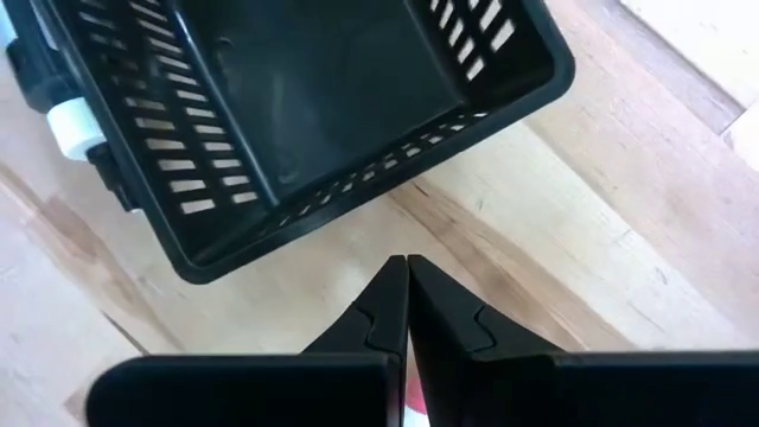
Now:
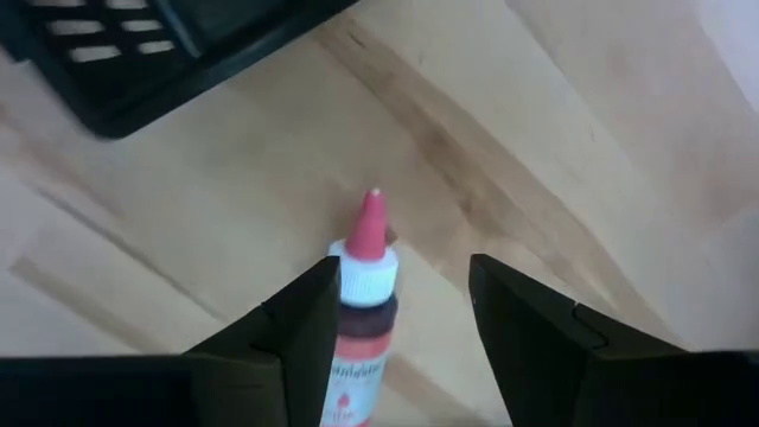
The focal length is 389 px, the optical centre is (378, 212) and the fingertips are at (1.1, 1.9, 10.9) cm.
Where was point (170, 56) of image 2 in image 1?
[256, 205]
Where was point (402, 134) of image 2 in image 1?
[464, 274]
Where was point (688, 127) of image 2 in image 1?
out of view
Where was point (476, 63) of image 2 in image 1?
[534, 209]
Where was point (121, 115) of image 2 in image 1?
[213, 262]
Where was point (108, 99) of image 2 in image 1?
[202, 248]
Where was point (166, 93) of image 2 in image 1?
[254, 242]
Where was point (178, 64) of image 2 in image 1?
[262, 211]
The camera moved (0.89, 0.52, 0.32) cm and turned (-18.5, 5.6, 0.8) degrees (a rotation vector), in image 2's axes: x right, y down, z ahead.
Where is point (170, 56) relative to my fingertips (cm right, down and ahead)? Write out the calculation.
Same point in image 1: (256, 205)
Lens distortion: small, but the shift is too small to rely on once the turn is undone
Depth by eye ≈ 12.3 cm
Right of the camera = (x − centre x) × depth / focal length = (170 − 378) × 12.3 / 389 = -6.6 cm
Down from the camera = (y − centre y) × depth / focal length = (56 − 212) × 12.3 / 389 = -4.9 cm
Offset = (right, down, depth) − fingertips = (-6.6, -4.9, 12.3) − (1.1, 1.9, 10.9) = (-7.7, -6.8, 1.4) cm
Between the fingers? no
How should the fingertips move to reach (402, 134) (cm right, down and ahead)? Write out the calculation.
Same point in image 1: (464, 274)
Lens distortion: small
Corrected for the turn = (464, 274) rotated by (18.5, -5.6, -0.8) degrees = (425, 146)
Shift in x = 425 − 402 = 23 px
Pixels from centre = 425 − 378 = 47 px
Depth = (focal length × move right − pixels from centre × move ahead) / shift = (389 × 0.89 − 47 × 0.32) / 23 = (346.21 − 15.04) / 23 = 331.17 / 23 = 14.4 cm
Right of the camera = (x − centre x) × depth / focal length = (402 − 378) × 14.4 / 389 = 0.9 cm
Down from the camera = (y − centre y) × depth / focal length = (134 − 212) × 14.4 / 389 = -2.9 cm
Offset = (right, down, depth) − fingertips = (0.9, -2.9, 14.4) − (1.1, 1.9, 10.9) = (-0.2, -4.8, 3.5) cm
Between the fingers? no
